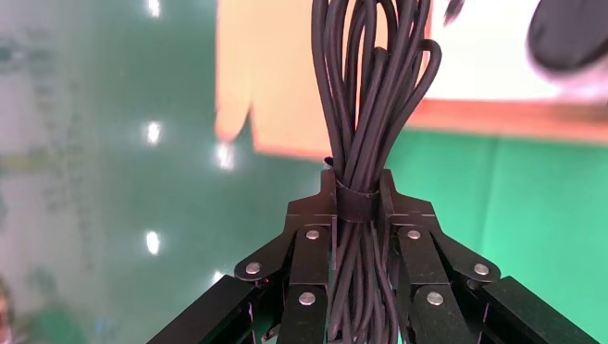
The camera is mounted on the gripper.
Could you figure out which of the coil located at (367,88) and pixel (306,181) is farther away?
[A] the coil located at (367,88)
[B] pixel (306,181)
B

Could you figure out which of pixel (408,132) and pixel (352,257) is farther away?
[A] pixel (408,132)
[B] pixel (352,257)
A

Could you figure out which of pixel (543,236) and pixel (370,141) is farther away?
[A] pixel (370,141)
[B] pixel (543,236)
B

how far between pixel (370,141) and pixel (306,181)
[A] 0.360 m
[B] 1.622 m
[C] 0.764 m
A

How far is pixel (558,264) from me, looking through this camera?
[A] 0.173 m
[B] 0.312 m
B

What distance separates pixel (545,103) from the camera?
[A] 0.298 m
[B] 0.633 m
A

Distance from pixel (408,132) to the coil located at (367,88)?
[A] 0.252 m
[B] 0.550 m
A

